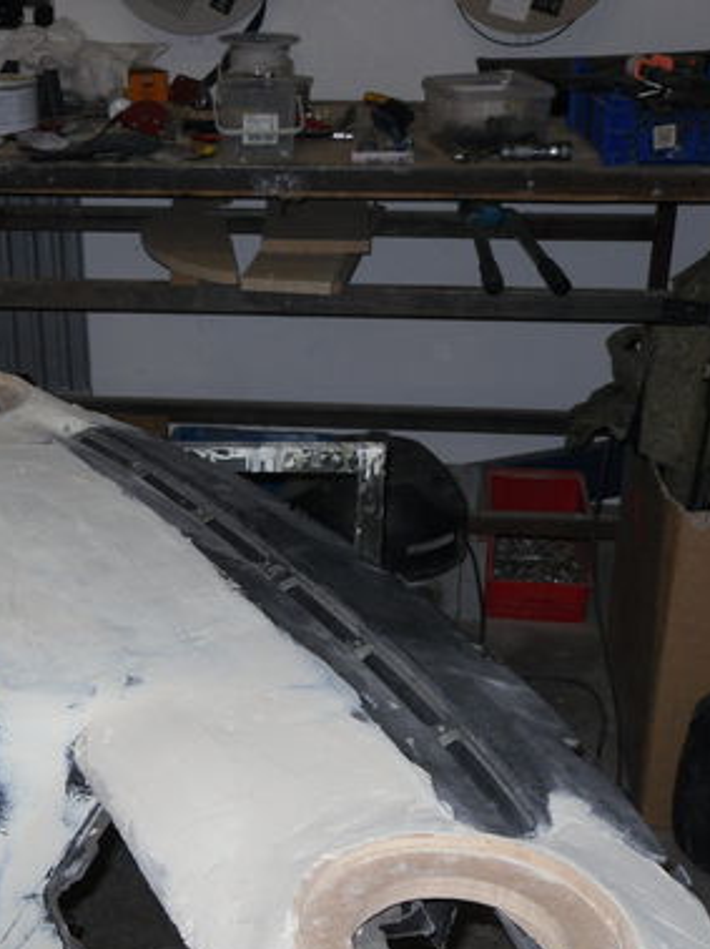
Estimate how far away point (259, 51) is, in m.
2.743
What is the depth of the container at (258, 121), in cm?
281.7
